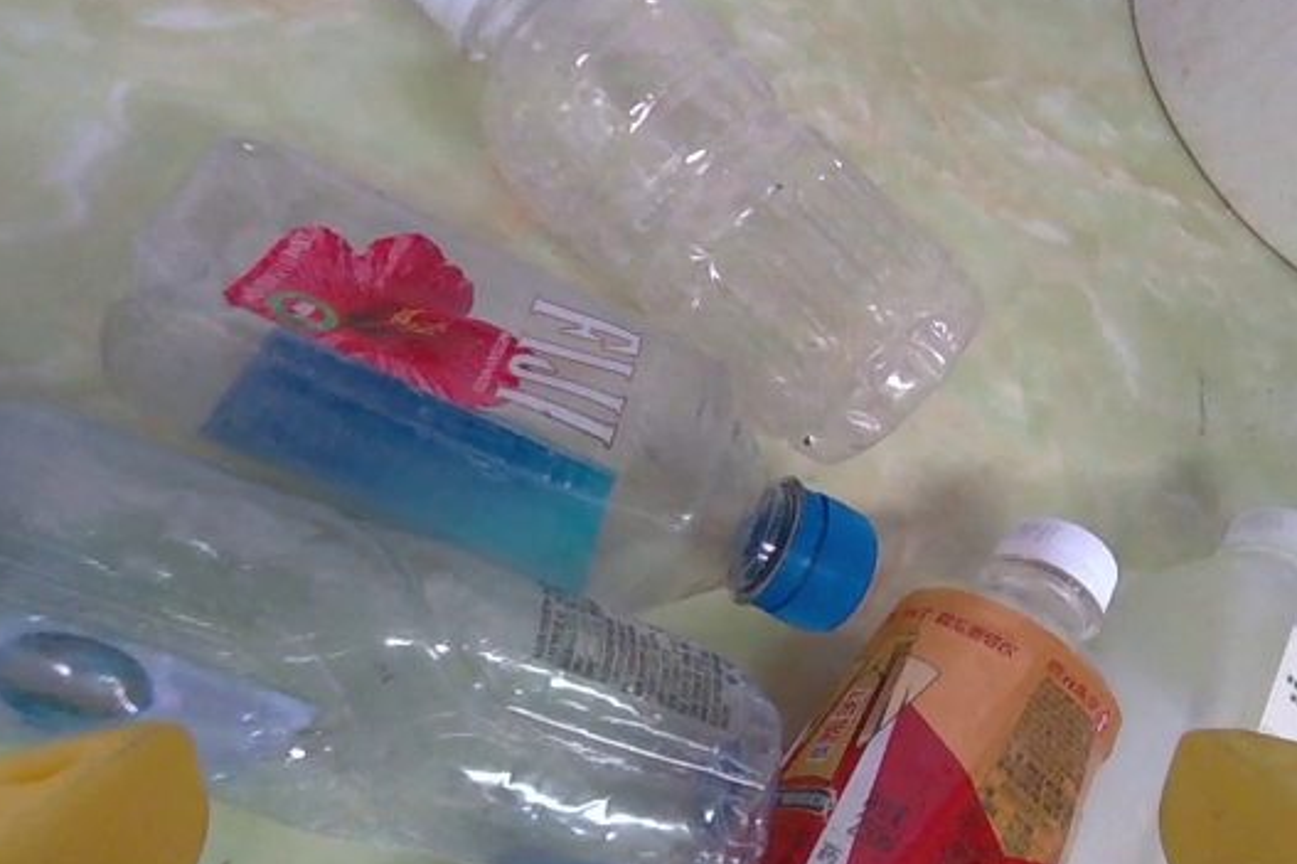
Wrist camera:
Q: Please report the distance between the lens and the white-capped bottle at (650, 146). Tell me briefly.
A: Measured from the camera, the white-capped bottle at (650, 146) is 22.2 cm away.
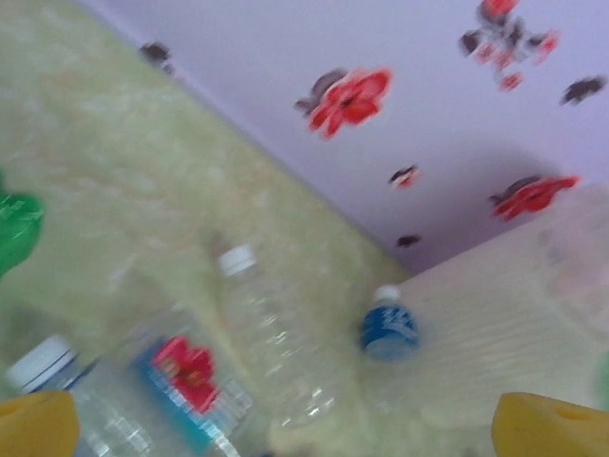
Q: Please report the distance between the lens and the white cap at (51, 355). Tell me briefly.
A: Measured from the camera, the white cap at (51, 355) is 23.1 cm away.
